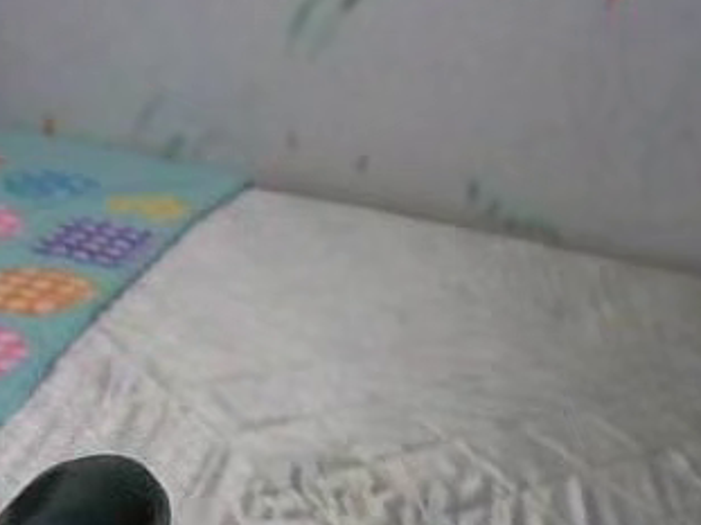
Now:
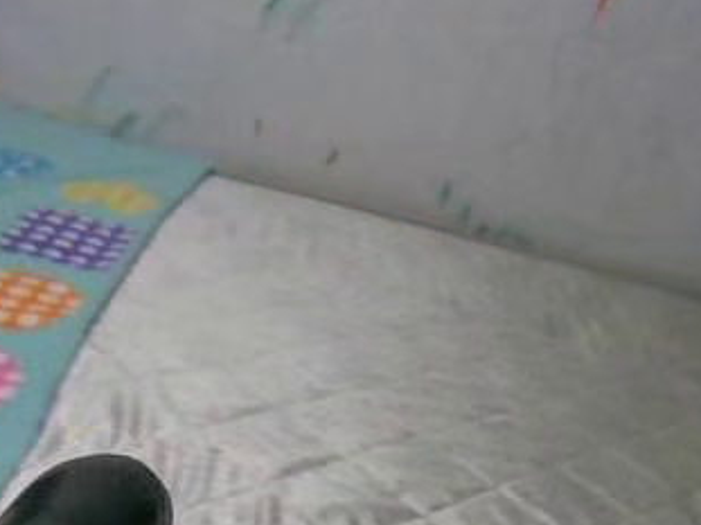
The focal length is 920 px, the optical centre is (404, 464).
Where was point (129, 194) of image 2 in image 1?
[165, 205]
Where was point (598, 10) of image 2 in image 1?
[607, 8]
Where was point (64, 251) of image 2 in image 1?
[91, 252]
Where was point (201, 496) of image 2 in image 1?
[160, 445]
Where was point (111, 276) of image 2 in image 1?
[130, 271]
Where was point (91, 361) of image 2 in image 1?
[91, 339]
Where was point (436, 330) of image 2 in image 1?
[433, 311]
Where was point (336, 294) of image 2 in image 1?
[342, 282]
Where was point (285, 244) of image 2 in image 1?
[303, 242]
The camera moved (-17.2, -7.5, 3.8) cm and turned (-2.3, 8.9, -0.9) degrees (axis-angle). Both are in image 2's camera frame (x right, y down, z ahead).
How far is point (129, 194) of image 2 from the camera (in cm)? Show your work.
Match in image 1: (165, 205)
Lens distortion: small
Corrected for the turn = (165, 205) rotated by (2.3, -8.9, 0.9) degrees = (5, 144)
Parallax in x = 5 − 129 = -124 px
Pixels from centre = 5 − 404 = -399 px
Depth = (focal length × move right − pixels from centre × move ahead) / parallax = (920 × (-17.2) − (-399) × 3.8) / (-124) = (-15824 − (-1516.2)) / (-124) = -14307.8 / (-124) = 115.4 cm
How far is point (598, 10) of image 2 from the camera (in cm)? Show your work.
Match in image 1: (607, 8)
Lens distortion: small
Corrected for the turn = (607, 8) rotated by (2.3, -8.9, 0.9) degrees = (471, -26)
Parallax in x = 471 − 598 = -127 px
Pixels from centre = 471 − 404 = 67 px
Depth = (focal length × move right − pixels from centre × move ahead) / parallax = (920 × (-17.2) − 67 × 3.8) / (-127) = (-15824 − 254.6) / (-127) = -16078.6 / (-127) = 126.6 cm
